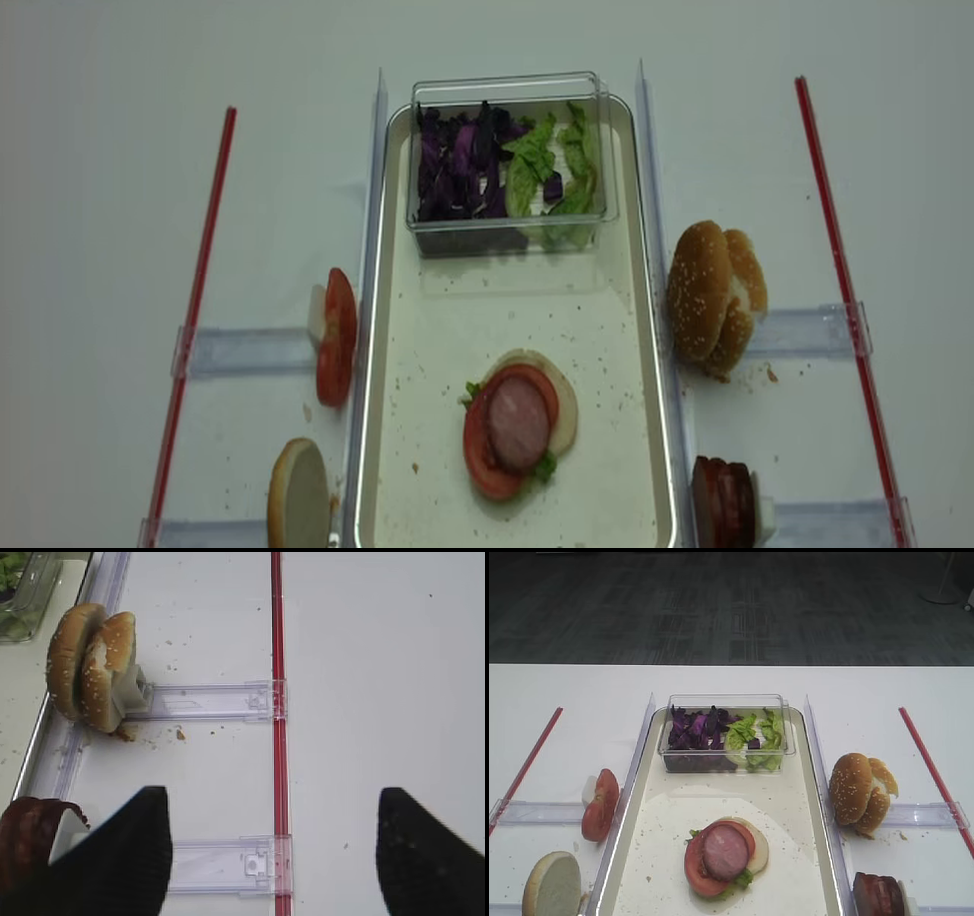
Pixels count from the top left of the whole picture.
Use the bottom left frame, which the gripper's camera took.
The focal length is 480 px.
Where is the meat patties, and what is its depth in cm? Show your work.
Pixel: (27, 834)
Endpoints: (1, 816), (47, 858)
Size in the image = sqrt((47 - 1)^2 + (858 - 816)^2) = 62 px
True size ≈ 3.7 cm
Depth = focal length * true size / size in the image = 480 * 3.7 / 62 = 28.6 cm
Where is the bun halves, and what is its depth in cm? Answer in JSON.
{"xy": [91, 666], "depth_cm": 33.0}
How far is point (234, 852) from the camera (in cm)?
33.2
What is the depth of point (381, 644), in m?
0.443
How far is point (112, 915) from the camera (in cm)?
8.4
